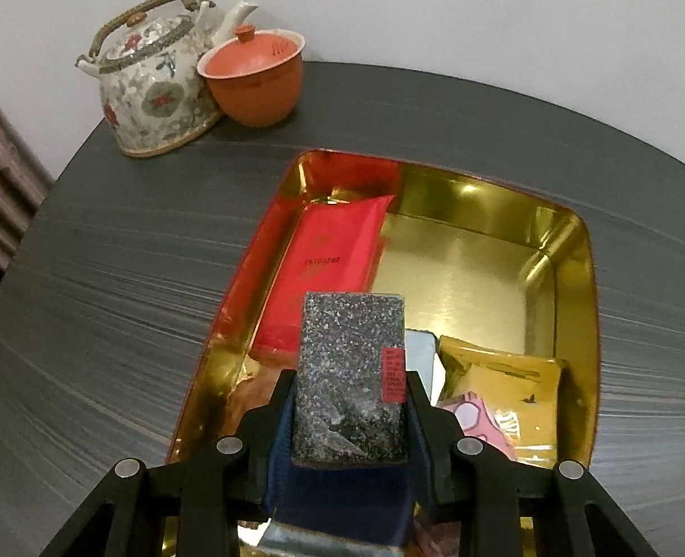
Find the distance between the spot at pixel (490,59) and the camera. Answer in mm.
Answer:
287 millimetres
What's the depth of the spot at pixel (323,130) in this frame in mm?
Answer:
276 millimetres
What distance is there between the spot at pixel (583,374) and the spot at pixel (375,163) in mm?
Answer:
162 millimetres
